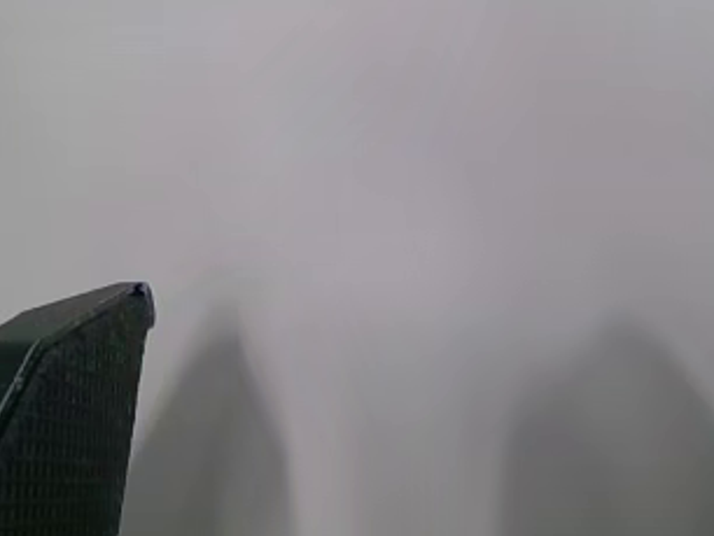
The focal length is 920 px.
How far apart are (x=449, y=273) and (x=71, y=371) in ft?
0.206

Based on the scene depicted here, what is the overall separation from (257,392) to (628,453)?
4.5 centimetres

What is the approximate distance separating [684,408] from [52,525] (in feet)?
0.249

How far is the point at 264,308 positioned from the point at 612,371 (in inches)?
1.81

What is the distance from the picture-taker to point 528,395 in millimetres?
115

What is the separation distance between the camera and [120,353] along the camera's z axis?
90 mm

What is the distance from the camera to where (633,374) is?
11.6 cm

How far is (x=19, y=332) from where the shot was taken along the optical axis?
3.03 inches

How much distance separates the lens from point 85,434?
0.263ft

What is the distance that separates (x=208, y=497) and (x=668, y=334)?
0.062 meters

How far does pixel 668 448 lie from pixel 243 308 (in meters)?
0.056

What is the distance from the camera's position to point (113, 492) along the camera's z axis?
8.5 centimetres

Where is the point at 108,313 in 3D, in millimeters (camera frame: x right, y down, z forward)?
(-24, 4, 88)

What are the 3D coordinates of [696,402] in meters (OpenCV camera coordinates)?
(0.042, 0.017, 0.113)

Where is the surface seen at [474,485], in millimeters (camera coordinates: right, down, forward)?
(14, 25, 107)

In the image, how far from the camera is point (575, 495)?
4.17 inches

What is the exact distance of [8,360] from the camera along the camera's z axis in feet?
0.234

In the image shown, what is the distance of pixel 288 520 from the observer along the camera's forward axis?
0.104m
